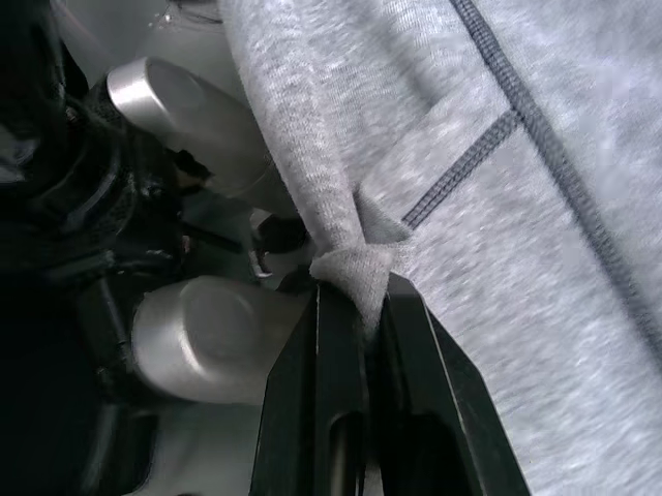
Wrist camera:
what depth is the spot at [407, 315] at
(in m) About 0.072 meters.
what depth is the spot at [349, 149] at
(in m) About 0.104 meters.
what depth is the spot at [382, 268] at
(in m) About 0.077 meters.
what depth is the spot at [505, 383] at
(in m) About 0.094 meters.
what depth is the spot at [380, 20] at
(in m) About 0.109 meters.
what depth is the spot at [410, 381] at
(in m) About 0.063 meters.
